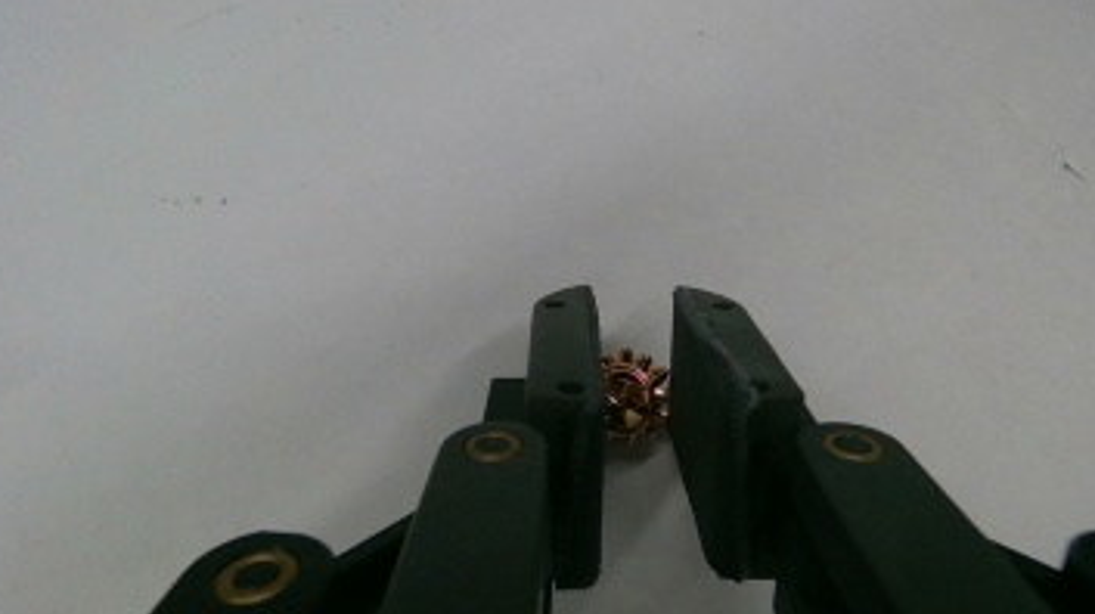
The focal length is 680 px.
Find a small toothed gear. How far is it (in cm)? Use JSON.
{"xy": [634, 398], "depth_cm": 9.5}
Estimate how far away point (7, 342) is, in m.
0.109
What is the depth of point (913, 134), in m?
0.135
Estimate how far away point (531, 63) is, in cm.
13.7
